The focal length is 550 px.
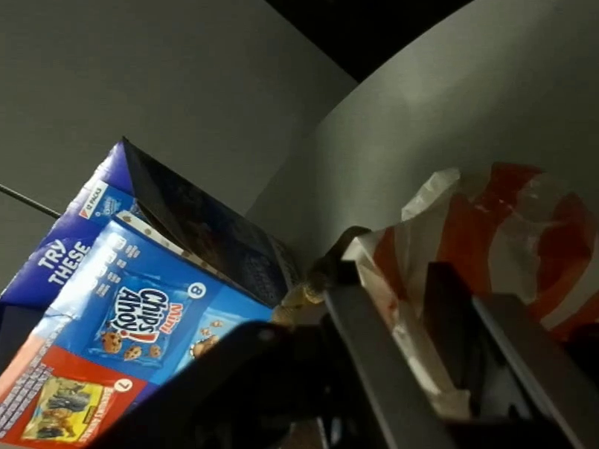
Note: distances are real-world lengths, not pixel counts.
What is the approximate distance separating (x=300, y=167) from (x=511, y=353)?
23.39 inches

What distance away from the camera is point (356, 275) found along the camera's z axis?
159 millimetres

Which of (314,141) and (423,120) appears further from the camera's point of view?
(314,141)

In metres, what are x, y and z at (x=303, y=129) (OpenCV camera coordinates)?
(0.010, -0.225, 1.293)

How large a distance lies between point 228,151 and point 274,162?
123mm

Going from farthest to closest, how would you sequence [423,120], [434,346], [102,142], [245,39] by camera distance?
1. [245,39]
2. [102,142]
3. [423,120]
4. [434,346]

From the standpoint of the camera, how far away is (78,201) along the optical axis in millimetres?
513

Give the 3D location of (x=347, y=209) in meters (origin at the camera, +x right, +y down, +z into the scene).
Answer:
(0.051, -0.016, 0.581)

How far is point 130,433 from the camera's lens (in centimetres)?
8.8

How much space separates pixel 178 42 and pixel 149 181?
28.32 inches

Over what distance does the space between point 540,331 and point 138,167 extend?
0.402 meters

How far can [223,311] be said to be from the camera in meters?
0.450

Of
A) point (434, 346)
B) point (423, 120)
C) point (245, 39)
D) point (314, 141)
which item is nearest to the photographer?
point (434, 346)

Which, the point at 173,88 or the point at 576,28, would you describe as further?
the point at 173,88

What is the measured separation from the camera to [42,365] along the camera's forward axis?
1.403ft

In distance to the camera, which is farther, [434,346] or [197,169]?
[197,169]

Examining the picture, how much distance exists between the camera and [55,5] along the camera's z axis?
0.916 metres

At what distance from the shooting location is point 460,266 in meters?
0.167

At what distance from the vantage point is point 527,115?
462 mm

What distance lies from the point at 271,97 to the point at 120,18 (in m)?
0.374

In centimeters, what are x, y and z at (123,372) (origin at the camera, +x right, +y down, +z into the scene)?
(-14.6, 12.2, 45.0)

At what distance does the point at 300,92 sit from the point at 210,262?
0.963 meters

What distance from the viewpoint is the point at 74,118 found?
0.890 metres
